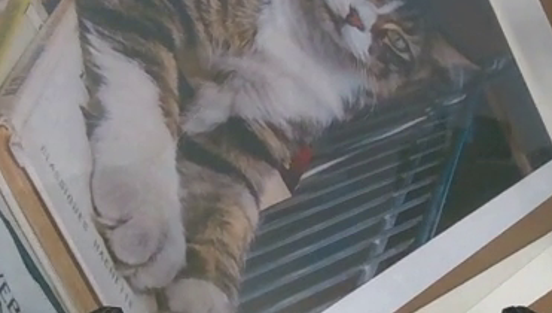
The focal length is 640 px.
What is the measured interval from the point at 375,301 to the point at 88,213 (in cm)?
11.4

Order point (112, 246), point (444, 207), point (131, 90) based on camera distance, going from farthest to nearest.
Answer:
point (444, 207) → point (131, 90) → point (112, 246)

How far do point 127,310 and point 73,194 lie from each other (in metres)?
0.040

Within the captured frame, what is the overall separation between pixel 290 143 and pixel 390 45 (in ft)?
0.276

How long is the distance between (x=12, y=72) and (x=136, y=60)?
0.136 feet

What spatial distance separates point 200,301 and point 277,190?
0.178 feet

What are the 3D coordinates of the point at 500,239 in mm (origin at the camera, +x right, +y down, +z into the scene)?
(108, 39, 298)

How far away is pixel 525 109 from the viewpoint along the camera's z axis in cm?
34.4

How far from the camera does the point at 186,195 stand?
0.223 m

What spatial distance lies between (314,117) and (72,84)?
9.5 cm

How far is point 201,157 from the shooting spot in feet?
0.760

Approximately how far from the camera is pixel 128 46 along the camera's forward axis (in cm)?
23.3

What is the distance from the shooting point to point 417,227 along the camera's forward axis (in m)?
0.273

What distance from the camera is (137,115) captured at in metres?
0.225

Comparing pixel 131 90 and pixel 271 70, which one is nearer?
pixel 131 90

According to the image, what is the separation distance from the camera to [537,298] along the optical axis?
0.297 meters

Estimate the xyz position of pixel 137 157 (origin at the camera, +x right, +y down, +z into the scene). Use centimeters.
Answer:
(-4.6, 0.1, 21.9)

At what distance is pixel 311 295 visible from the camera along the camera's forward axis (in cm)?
23.3

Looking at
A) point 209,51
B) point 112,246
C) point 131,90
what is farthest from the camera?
point 209,51

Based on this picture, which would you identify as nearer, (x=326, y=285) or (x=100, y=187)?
(x=100, y=187)

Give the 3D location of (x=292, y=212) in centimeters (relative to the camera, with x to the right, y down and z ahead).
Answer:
(0.7, 2.1, 24.3)

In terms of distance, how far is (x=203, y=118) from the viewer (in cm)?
23.8

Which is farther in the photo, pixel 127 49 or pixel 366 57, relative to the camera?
pixel 366 57
